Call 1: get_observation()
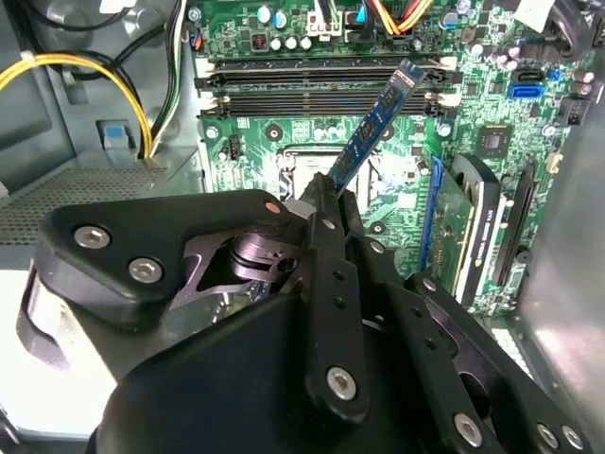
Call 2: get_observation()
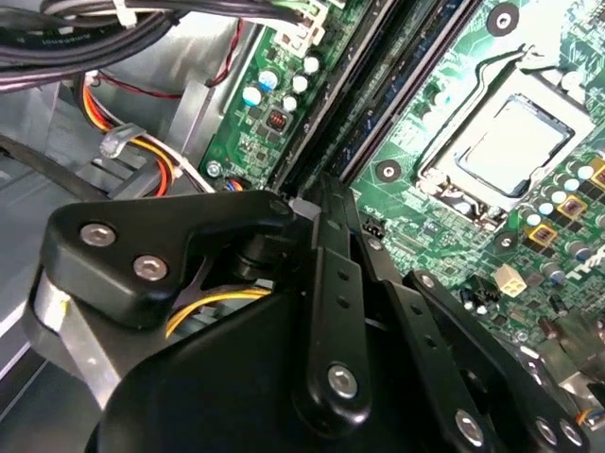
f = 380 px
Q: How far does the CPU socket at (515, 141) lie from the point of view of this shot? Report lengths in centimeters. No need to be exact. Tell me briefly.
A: Roughly 16 cm from the viewpoint.
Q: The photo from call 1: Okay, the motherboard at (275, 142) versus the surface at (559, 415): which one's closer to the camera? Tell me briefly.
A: The surface at (559, 415) is closer to the camera.
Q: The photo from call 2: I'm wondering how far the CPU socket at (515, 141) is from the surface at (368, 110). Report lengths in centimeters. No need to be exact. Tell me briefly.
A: I get 7 cm.
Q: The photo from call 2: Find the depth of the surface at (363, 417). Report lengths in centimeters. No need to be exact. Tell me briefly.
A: Around 6 cm.
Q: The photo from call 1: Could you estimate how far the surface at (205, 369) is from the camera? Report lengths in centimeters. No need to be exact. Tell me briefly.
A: About 6 cm from the camera.
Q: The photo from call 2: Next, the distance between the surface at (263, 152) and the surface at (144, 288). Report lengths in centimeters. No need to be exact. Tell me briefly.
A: Roughly 12 cm in a straight line.
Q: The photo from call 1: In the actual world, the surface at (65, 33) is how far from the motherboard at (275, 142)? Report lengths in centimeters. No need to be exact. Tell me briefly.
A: Roughly 16 cm.
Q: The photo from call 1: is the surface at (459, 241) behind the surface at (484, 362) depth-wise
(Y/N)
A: Y
